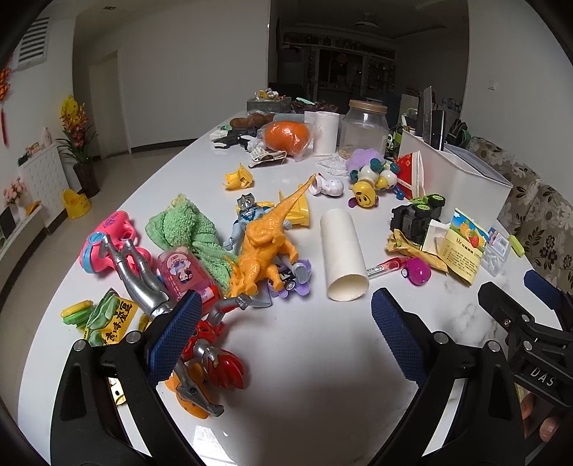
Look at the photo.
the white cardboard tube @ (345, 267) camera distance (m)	0.18
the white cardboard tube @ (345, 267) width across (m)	0.04
